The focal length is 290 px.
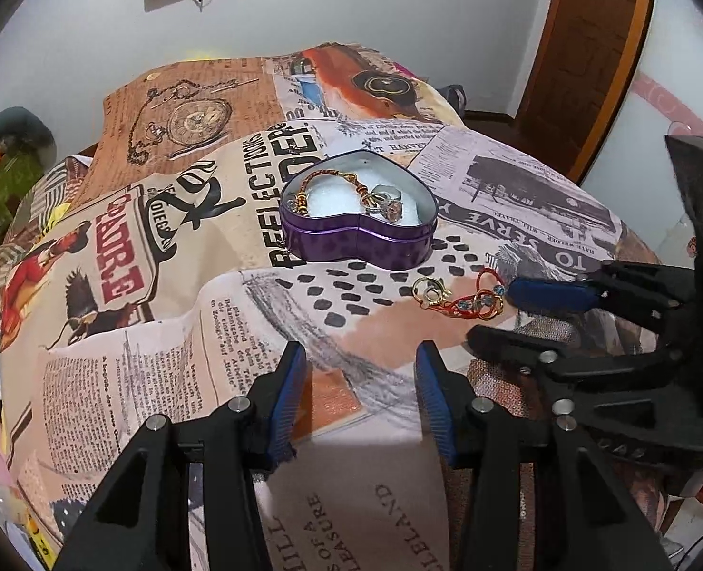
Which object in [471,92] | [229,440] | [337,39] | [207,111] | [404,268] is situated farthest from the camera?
[471,92]

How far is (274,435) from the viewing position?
72 millimetres

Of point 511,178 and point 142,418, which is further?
point 511,178

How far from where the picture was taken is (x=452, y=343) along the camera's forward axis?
148 mm

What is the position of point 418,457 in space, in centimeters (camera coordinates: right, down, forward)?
(2.7, 7.1, 10.2)

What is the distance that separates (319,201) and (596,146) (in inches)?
47.39

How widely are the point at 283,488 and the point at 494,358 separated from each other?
4.49 inches

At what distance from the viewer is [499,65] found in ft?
4.444

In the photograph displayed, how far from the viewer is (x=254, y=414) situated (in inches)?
3.02

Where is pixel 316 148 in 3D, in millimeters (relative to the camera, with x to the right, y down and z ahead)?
(-35, -131, 257)

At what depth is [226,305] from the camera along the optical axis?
14.8cm

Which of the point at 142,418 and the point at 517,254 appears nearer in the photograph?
the point at 142,418

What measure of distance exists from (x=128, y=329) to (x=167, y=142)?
1.332ft

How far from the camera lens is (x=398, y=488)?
0.305 ft

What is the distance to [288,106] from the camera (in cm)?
42.8

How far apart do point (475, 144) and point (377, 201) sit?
208 mm

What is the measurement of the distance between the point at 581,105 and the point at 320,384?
2.043 m

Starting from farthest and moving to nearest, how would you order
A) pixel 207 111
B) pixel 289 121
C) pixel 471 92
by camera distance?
pixel 471 92 → pixel 207 111 → pixel 289 121

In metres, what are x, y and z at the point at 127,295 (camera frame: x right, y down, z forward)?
(-0.169, 0.009, 0.172)

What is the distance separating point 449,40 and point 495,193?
165.8cm

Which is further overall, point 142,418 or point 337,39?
point 337,39

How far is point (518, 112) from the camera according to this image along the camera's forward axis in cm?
160.7

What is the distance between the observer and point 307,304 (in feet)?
0.522
